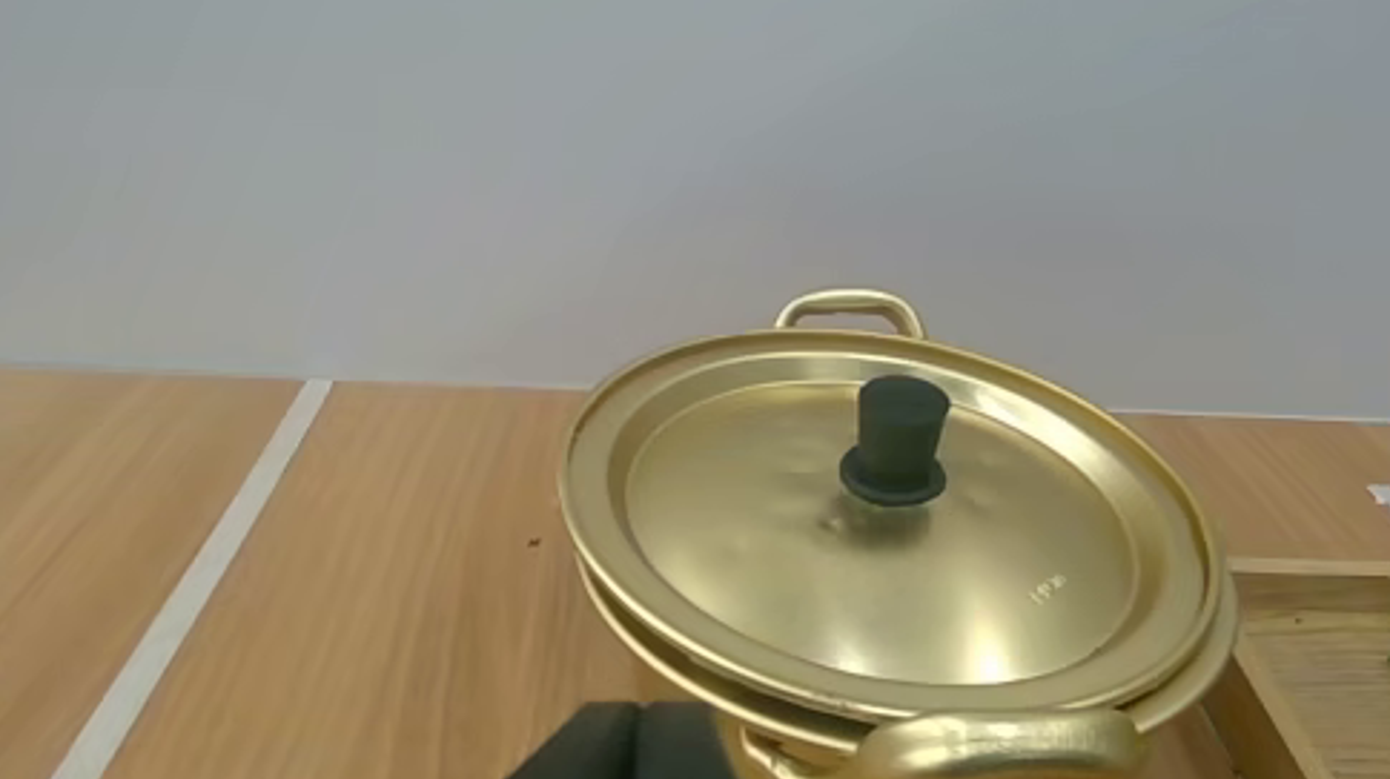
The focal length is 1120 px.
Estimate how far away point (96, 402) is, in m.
0.454
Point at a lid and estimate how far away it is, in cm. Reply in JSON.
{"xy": [875, 528], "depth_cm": 27.5}
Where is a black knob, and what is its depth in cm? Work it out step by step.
Position in the image: (889, 471)
Endpoints: (890, 506), (899, 377)
Apparent size = sqrt((899 - 890)**2 + (506 - 377)**2) = 129 px
Actual size ~ 3.3 cm
Depth = focal length * actual size / apparent size = 1120 * 3.3 / 129 = 28.7 cm
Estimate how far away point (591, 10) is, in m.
0.407
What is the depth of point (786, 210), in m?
0.453
